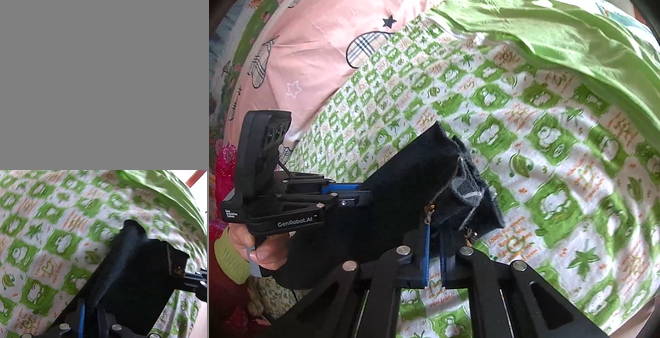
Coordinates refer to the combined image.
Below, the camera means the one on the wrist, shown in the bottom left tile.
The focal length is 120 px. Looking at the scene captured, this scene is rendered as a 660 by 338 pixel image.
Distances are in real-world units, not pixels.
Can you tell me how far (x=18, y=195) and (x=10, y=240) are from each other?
0.095 meters

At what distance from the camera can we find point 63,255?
6.37 inches

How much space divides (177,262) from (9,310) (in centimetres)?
23.3

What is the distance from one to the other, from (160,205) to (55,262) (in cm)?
26.5

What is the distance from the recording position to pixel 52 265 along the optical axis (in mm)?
153

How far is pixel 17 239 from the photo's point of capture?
150mm

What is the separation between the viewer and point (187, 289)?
0.124 m

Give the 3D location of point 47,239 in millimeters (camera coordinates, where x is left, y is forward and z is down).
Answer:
(78, 162, -22)

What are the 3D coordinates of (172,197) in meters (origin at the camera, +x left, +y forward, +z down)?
(-0.207, 0.296, -0.172)

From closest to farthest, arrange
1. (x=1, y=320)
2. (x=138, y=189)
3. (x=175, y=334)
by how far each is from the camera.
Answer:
(x=1, y=320) < (x=175, y=334) < (x=138, y=189)

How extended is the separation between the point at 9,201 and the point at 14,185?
0.154 ft

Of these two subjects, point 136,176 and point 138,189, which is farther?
point 136,176

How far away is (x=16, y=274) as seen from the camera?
5.34 inches

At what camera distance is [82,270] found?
162 mm

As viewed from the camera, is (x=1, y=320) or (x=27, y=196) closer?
(x=1, y=320)

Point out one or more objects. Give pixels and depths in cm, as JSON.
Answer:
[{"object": "bed", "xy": [17, 241], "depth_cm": 14.9}, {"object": "pants", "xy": [135, 277], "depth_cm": 14.9}]

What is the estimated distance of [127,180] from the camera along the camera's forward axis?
10.26 inches

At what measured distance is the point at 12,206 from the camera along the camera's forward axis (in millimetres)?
162
